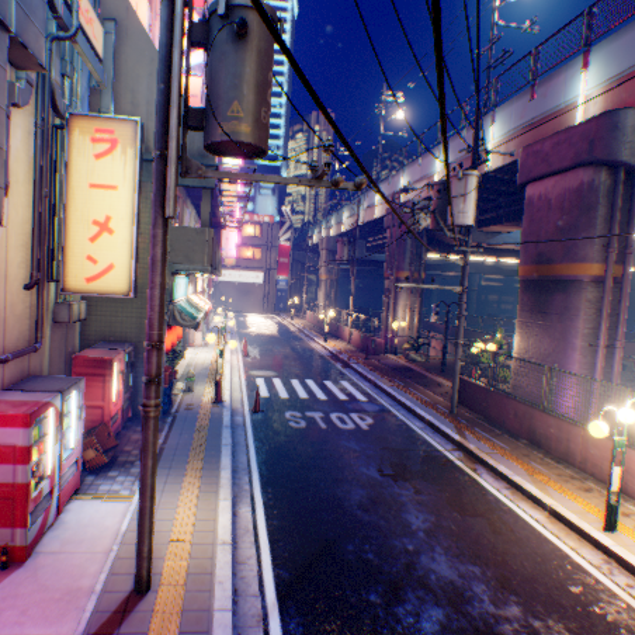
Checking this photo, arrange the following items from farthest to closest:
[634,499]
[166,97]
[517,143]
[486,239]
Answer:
[486,239] → [517,143] → [634,499] → [166,97]

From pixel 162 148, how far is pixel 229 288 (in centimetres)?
5402

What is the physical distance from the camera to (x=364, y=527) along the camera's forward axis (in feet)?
26.7

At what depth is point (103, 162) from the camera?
805cm

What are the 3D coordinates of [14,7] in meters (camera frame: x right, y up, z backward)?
(-4.00, 4.09, -5.48)

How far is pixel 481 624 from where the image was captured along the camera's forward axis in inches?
240

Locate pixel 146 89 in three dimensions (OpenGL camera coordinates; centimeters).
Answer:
(-465, 619, -1165)

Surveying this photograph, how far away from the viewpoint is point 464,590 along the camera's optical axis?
6749 mm

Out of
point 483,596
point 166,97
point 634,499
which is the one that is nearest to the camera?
point 166,97

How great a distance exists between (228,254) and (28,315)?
28030mm

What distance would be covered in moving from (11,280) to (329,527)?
6.76 m

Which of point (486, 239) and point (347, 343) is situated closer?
point (486, 239)

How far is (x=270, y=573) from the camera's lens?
6571 mm

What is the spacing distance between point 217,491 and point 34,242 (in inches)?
218

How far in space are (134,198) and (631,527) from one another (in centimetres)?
1095

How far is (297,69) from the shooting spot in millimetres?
2477

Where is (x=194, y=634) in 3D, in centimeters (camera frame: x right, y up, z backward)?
(-141, -357, -503)

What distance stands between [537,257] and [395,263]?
12.5 meters

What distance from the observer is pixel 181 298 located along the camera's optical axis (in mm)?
14467

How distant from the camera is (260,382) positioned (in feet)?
61.3

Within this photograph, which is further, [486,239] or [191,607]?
[486,239]

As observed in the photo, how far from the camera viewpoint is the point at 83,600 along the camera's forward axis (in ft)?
17.4

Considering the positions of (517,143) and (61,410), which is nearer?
(61,410)
